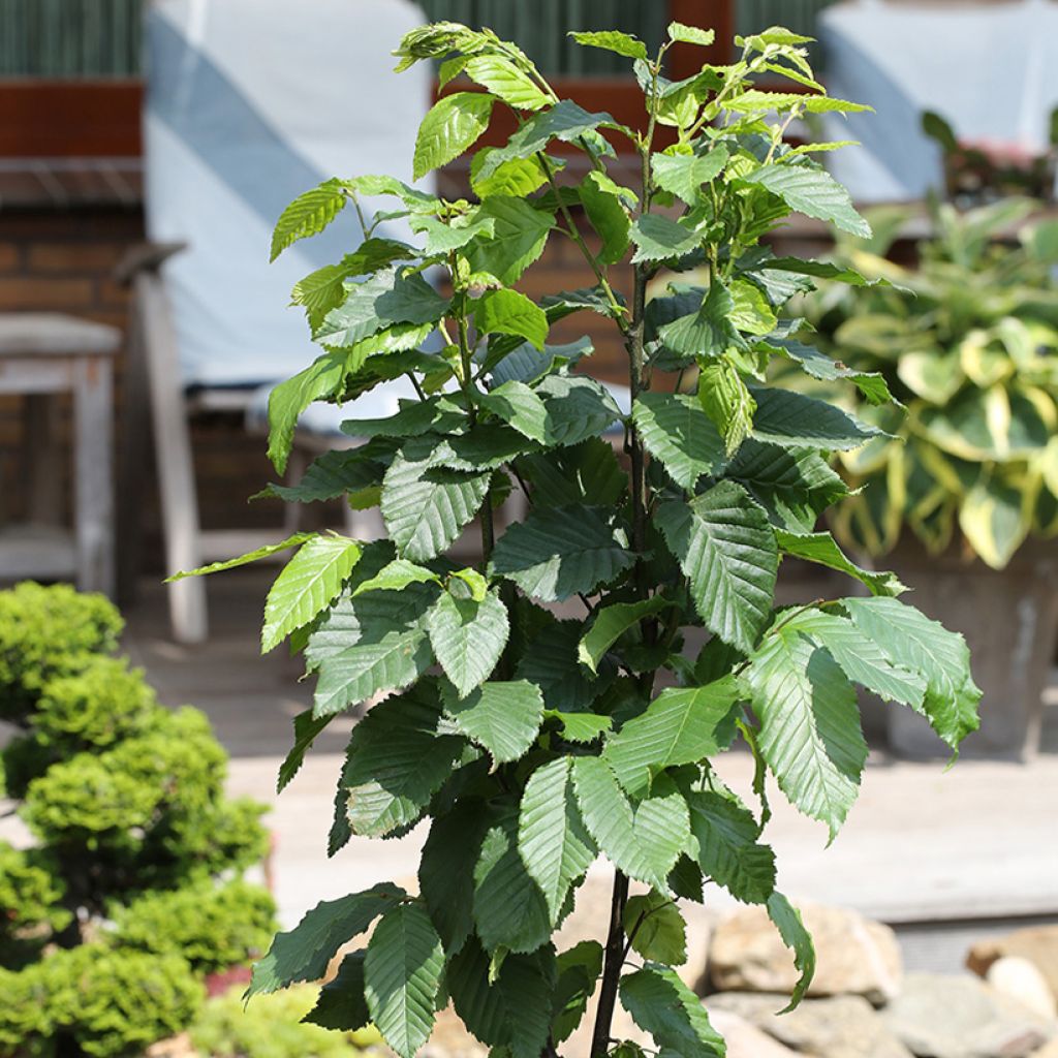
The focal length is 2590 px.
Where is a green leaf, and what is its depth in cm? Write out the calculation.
Pixel: (807, 724)
Edges: (780, 629), (837, 831)
Size in pixels = sqrt((837 - 780)^2 + (831 - 629)^2) = 210 px
Real size: about 12.3 cm
Distance = focal length * real size / size in pixels = 2590 * 12.3 / 210 = 151.7 cm
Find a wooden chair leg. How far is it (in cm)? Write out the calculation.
Pixel: (174, 464)
Edges: (151, 276), (192, 642)
Size in pixels = sqrt((192 - 151)^2 + (642 - 276)^2) = 368 px
Real size: about 56.5 cm
Distance = focal length * real size / size in pixels = 2590 * 56.5 / 368 = 397.6 cm
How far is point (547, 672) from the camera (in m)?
1.627
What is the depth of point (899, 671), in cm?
153.4
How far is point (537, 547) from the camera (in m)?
1.606
